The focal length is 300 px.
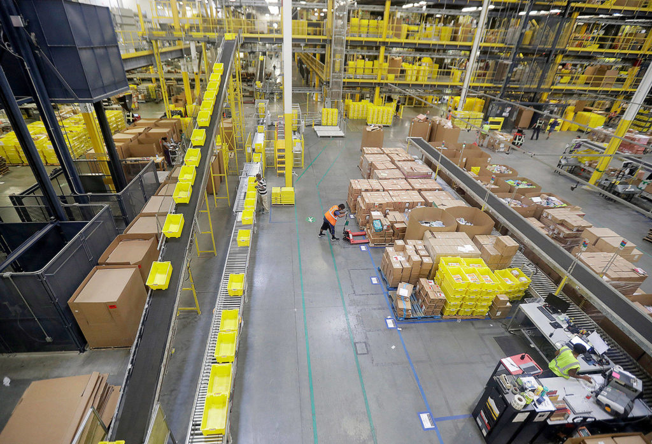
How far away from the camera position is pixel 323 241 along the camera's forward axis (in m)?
9.45

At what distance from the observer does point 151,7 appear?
17.8 m

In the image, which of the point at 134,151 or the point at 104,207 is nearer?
the point at 104,207

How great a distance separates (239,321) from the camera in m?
5.80

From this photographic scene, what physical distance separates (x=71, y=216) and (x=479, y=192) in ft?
37.1

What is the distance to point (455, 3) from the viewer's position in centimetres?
1944

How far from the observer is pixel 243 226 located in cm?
845

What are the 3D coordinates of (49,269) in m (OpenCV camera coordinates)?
(-4.89, 0.84, 5.27)

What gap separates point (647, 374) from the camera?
5.56 m

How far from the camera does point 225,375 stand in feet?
15.1

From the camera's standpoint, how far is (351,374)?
19.1 ft

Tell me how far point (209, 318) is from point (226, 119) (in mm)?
11979

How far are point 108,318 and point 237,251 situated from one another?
9.64ft

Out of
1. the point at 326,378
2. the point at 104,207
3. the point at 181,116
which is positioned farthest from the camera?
the point at 181,116

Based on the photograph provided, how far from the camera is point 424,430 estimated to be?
5.05 metres

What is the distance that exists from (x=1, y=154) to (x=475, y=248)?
19467 millimetres

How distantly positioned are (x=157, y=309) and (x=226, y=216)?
255 inches

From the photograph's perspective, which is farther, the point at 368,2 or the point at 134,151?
the point at 368,2

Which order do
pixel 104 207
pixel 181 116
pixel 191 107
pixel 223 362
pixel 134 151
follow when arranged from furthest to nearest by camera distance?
pixel 181 116 > pixel 191 107 > pixel 134 151 > pixel 104 207 > pixel 223 362

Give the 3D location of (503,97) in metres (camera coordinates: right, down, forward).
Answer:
(12.91, -9.05, 21.59)

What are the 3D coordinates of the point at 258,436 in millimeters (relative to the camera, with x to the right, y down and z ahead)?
(-1090, 3480, 4828)

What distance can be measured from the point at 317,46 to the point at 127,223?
18.6 metres

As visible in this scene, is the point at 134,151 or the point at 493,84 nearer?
the point at 134,151
